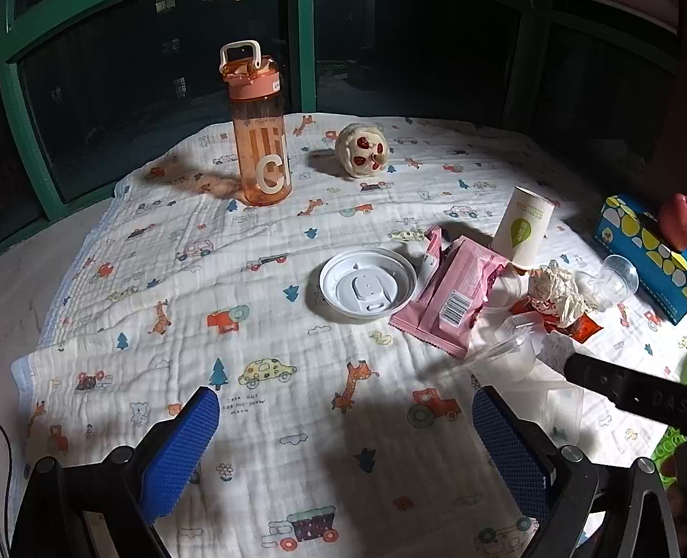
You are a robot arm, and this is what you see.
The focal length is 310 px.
**Question:** distance camera point [602, 315]
Use cm. Roughly is fine. Say it as you would aloud.
**Answer:** Thirty centimetres.

**Question:** Compared with point [286, 311], is point [343, 417] closer to the camera?
**Answer:** Yes.

**Question:** Depth-wise, how much farther is point [369, 239] than point [518, 202]? Use cm. Roughly is fine. Say it as you would aloud.
**Answer:** Seven centimetres.

**Question:** Depth reading at point [569, 150]? Use cm. Roughly is fine. Say it as you would aloud.
**Answer:** Sixty-four centimetres.

